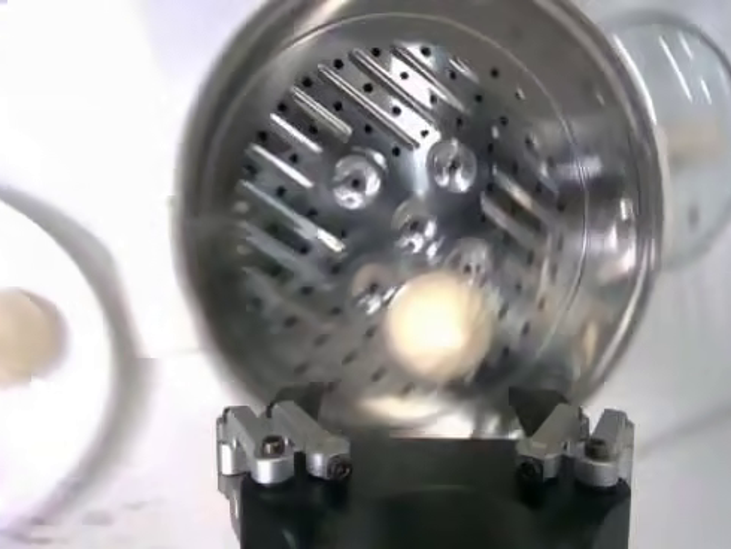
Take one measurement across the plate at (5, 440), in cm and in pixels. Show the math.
Actual size ≈ 28.4 cm
Edge pixels: (13, 209), (13, 521)
Apparent size = 521 − 209 = 312 px
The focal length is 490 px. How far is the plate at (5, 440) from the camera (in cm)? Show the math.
Distance = focal length × actual size ÷ apparent size = 490 × 28.4 ÷ 312 = 44.6 cm
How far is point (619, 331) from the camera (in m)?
0.34
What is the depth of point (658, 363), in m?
0.62
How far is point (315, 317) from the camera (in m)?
0.35
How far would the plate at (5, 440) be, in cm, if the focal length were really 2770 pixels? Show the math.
Distance = focal length × actual size ÷ apparent size = 2770 × 28.4 ÷ 312 = 252.1 cm
